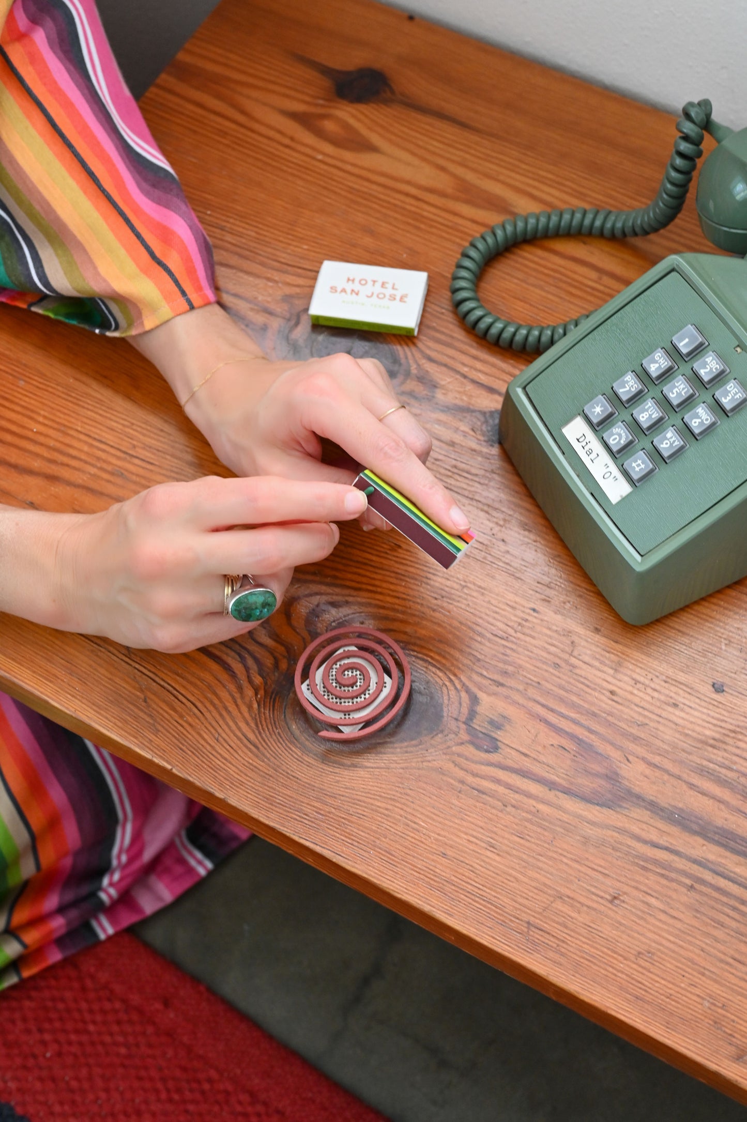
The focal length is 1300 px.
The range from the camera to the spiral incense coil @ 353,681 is 61.9 centimeters.
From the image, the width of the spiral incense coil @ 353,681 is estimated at 5.4 centimeters.
